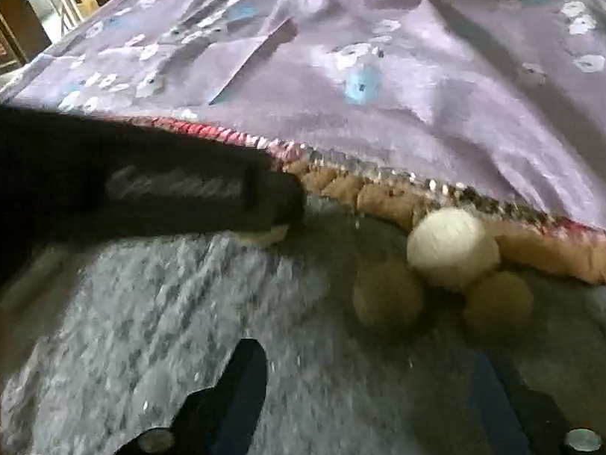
### So if the cream fruit seen at (451, 244) were to go to where the brown fruit seen at (389, 293) is, what's that move in the camera's left/right, up/down and forward/back?
left 2.0 centimeters, down 1.4 centimeters, back 0.5 centimeters

### Considering the gripper fingers open to 4 centimeters, is the brown fruit narrow enough to fit between them? Write 1 for yes and 0 for no.
1

